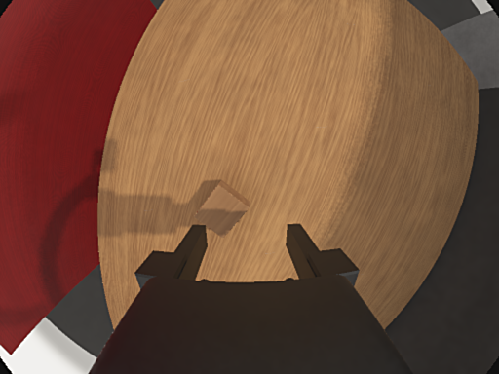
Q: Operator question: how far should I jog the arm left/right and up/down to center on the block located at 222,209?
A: For a straight-on approach to the block located at 222,209, shift the end effector 24 mm left and 9 mm up.
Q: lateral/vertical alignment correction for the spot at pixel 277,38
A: Aligning the claw with the spot at pixel 277,38 in the tool frame takes 36 mm right and 206 mm up.
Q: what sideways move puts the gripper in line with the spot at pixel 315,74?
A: The left/right displacement of the spot at pixel 315,74 relative to the tool tip is 79 mm right.
